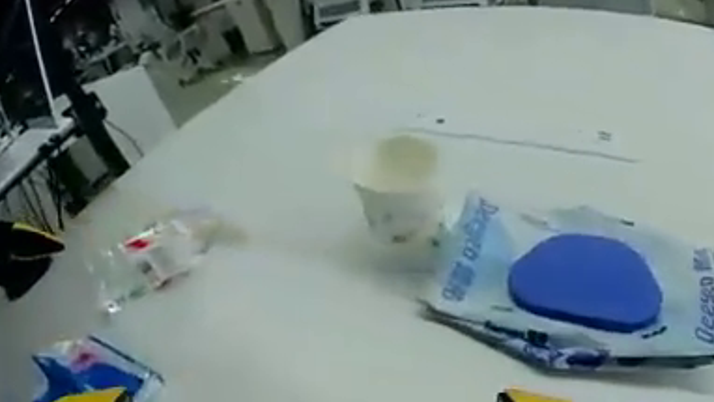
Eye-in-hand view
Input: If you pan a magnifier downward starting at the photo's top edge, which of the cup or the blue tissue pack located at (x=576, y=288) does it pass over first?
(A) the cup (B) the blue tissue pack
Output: (A) the cup
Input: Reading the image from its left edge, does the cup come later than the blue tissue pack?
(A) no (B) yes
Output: (A) no
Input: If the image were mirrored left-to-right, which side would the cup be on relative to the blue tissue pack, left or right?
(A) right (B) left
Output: (A) right
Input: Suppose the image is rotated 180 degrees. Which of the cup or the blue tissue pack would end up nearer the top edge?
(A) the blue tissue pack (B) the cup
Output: (A) the blue tissue pack
